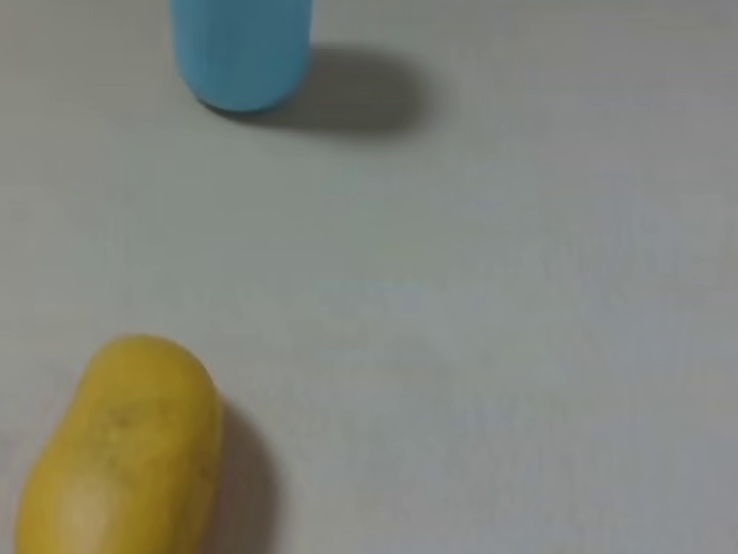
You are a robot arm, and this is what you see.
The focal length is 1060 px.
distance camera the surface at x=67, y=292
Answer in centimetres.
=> Roughly 45.6 centimeters.
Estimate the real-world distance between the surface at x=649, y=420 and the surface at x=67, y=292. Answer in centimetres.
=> 25.0 centimeters
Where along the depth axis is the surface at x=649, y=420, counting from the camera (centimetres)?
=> 44.5 centimeters or so.
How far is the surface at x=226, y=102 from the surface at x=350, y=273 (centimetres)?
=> Looks like 11.5 centimeters.
